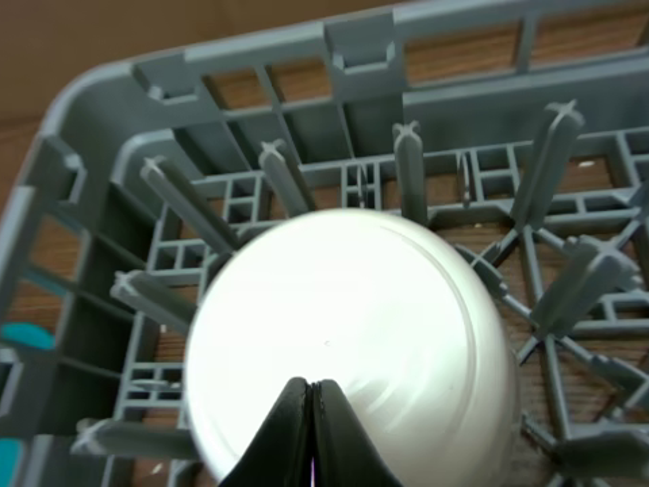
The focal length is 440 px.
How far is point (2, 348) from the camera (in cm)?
16.6
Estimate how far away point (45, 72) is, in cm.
34.0
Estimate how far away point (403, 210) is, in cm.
19.9
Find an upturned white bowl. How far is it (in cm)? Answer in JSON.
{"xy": [348, 337], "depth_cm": 12.0}
